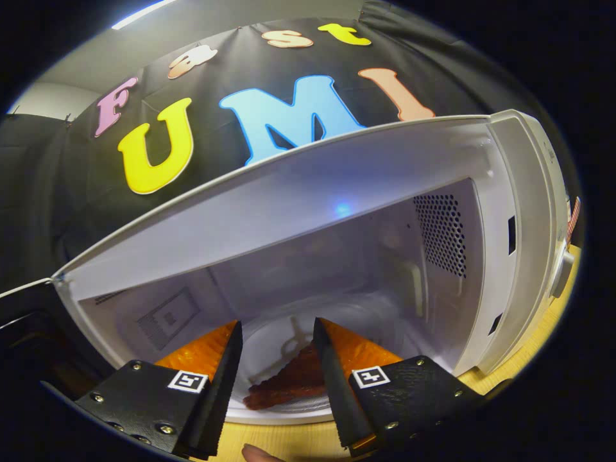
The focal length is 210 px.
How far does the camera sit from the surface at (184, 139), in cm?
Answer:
Maybe 45.4 centimetres.
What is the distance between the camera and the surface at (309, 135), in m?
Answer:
Roughly 0.461 metres from the viewpoint.
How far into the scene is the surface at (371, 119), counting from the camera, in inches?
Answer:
It's 18.5 inches away.
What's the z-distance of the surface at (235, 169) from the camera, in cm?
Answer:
46.1 centimetres from the camera.
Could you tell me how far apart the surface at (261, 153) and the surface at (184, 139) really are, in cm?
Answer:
Somewhere around 23.8 centimetres.
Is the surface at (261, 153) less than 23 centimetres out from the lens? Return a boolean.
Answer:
false
